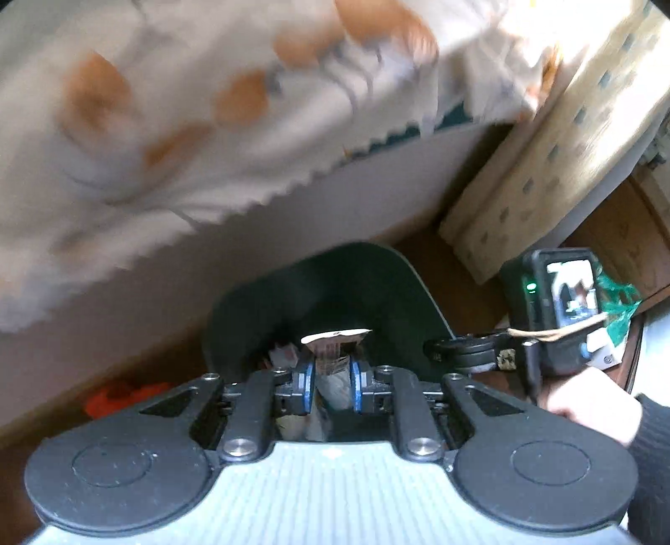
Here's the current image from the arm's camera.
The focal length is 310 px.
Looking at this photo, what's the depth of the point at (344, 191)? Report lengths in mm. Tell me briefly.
Maybe 406 millimeters.
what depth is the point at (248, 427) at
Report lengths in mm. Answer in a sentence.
It's 64 millimeters away.
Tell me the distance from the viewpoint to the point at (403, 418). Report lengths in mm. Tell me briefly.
69 millimeters.
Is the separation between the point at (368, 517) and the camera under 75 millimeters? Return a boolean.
true
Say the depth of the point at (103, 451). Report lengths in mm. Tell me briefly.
Roughly 45 millimeters.
